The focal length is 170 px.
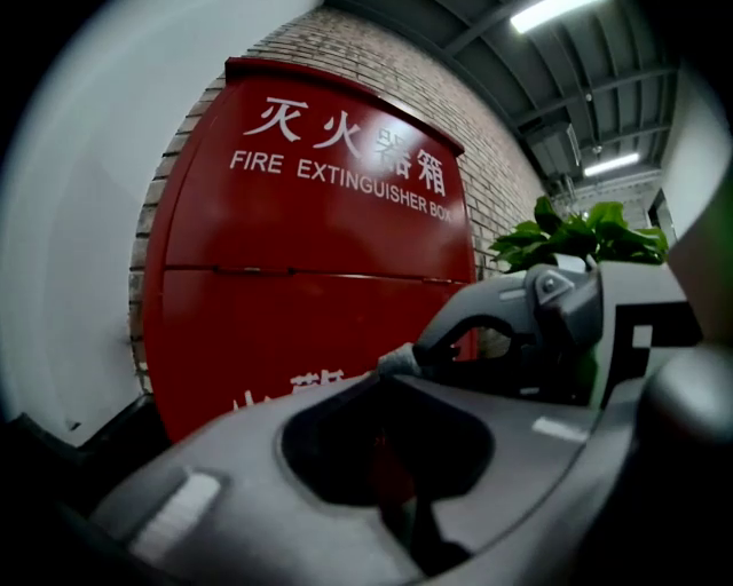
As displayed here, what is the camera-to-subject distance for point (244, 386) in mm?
92

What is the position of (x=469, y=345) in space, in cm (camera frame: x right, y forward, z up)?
(12.8, 20.6, -7.2)

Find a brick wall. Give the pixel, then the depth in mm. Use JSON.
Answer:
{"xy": [488, 149], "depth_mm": 804}

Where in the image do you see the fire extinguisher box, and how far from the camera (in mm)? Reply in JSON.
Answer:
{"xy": [298, 264], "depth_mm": 114}

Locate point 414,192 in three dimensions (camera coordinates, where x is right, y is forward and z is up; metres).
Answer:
(0.045, 0.170, 0.107)

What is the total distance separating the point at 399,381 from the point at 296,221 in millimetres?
130

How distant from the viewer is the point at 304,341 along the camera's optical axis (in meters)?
0.114

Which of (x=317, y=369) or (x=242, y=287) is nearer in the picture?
(x=242, y=287)

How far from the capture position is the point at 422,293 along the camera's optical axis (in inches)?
6.65

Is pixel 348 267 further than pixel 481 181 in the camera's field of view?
No

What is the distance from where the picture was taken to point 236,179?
0.092 m

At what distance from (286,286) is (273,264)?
1.7 cm

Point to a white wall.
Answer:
(70, 230)

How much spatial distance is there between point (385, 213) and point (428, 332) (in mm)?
111

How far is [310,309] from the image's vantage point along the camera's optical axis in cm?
11.8

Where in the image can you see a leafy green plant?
[578,235]

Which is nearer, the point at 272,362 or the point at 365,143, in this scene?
the point at 272,362

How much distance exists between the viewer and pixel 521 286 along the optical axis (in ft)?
0.275

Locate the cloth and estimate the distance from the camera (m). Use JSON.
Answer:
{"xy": [399, 361], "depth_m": 0.121}

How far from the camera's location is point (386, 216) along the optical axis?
151mm

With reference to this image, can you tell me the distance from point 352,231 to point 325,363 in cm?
10.4

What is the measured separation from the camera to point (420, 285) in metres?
0.168
